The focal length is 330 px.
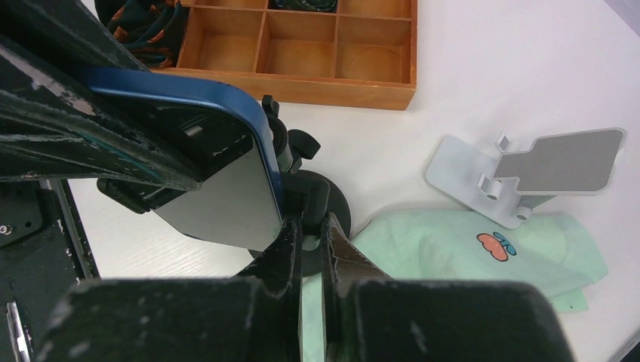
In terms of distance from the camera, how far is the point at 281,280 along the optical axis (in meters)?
0.074

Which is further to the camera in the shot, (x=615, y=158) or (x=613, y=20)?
(x=613, y=20)

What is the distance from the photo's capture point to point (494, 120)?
380mm

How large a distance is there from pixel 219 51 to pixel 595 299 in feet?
1.633

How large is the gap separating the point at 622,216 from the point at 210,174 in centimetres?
43.6

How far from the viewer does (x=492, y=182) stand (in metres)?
0.306

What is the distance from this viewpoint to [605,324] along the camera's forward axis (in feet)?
1.048

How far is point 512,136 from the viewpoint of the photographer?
375 mm

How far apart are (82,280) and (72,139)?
13.04 inches

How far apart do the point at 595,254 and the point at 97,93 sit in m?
0.410

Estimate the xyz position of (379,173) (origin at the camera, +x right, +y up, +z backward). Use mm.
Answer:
(68, 9, -364)

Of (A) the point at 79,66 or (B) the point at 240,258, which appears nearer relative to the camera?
(A) the point at 79,66

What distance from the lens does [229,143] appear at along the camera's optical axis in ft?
0.298

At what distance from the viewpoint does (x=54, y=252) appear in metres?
0.343

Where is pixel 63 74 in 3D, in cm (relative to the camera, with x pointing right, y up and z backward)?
(-5.6, 2.4, -7.1)

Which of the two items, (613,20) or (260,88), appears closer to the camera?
(260,88)

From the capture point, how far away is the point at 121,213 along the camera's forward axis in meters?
0.356
